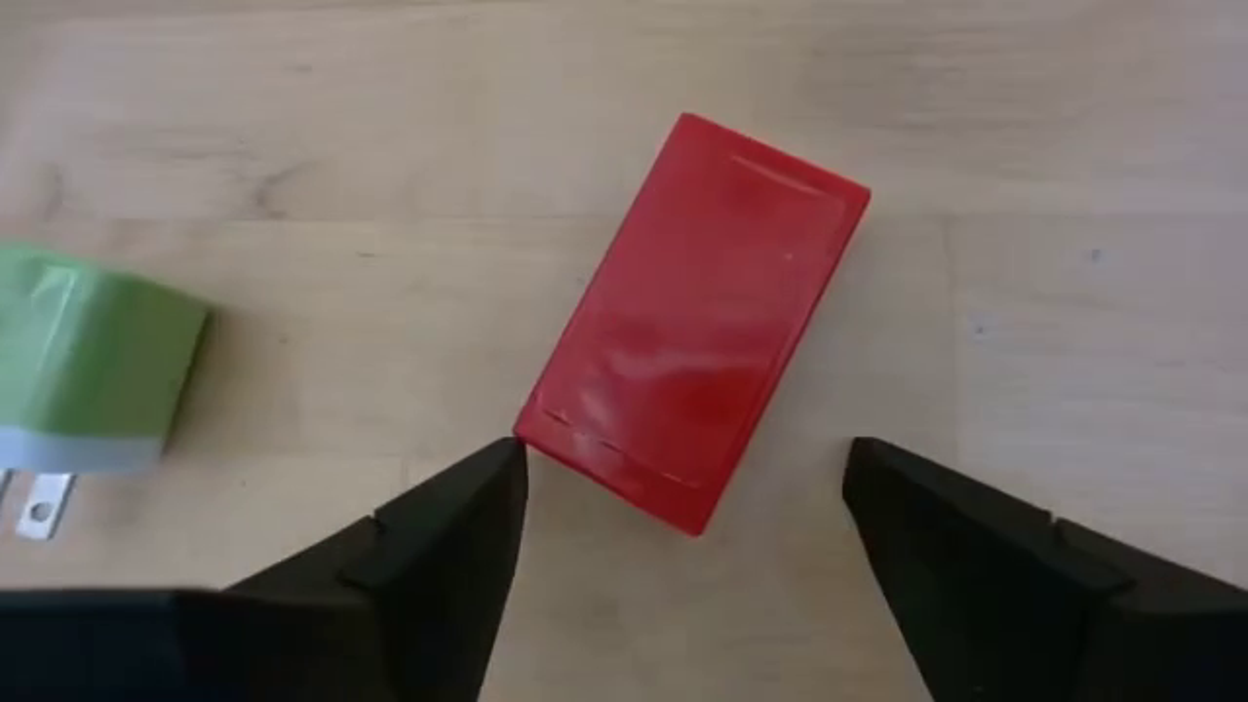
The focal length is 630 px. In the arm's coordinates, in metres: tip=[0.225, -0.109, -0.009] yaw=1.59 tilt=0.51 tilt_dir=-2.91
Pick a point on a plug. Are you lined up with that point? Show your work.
Plug: pixel (88, 375)
Spot straight below the gripper: (686, 463)
Offset right in the image ~ -0.095 m
Offset up in the image ~ 0.015 m
Image right, in the arm's axes = (cos(yaw), sin(yaw)) = (cos(1.59), sin(1.59)) = (-0.019, 1.000)
Image up, in the arm's axes = (-sin(yaw), cos(yaw)) = (-1.000, -0.019)
Move = offset right * image right + offset up * image up = -0.095 * (-0.019, 1.000) + 0.015 * (-1.000, -0.019) = (-0.013, -0.095) m
Target = tip + move = (0.225, -0.109) + (-0.013, -0.095) = (0.212, -0.204) m
Length of the move = sqrt((-0.013)**2 + (-0.095)**2) = 0.096 m
Lined up (within 0.02 m)? 0.096 >= 0.02, so no
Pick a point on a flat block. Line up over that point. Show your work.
Flat block: pixel (695, 318)
Spot straight below the gripper: (686, 463)
Offset right in the image ~ 0.002 m
Offset up in the image ~ 0.021 m
Image right, in the arm's axes = (cos(yaw), sin(yaw)) = (cos(1.59), sin(1.59)) = (-0.019, 1.000)
Image up, in the arm's axes = (-sin(yaw), cos(yaw)) = (-1.000, -0.019)
Move = offset right * image right + offset up * image up = 0.002 * (-0.019, 1.000) + 0.021 * (-1.000, -0.019) = (-0.021, 0.002) m
Target = tip + move = (0.225, -0.109) + (-0.021, 0.002) = (0.204, -0.107) m
Length of the move = sqrt((-0.021)**2 + 0.002**2) = 0.021 m
Lined up to begin with (within 0.02 m)? 0.021 >= 0.02, so no
